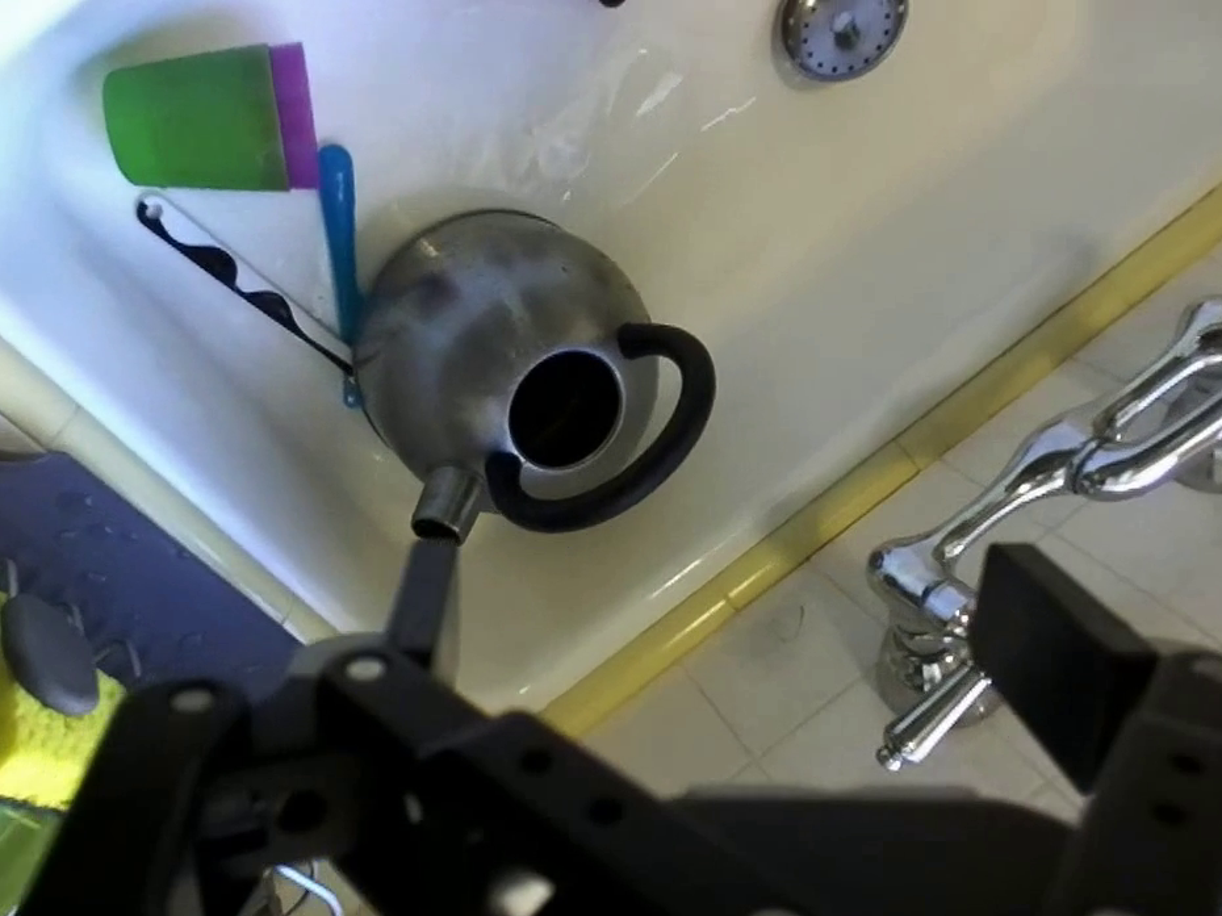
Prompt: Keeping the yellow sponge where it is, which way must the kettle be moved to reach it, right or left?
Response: left

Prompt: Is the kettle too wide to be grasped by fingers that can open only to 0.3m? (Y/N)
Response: N

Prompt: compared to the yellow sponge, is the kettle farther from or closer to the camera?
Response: farther

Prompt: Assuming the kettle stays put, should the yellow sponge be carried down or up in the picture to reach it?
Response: up

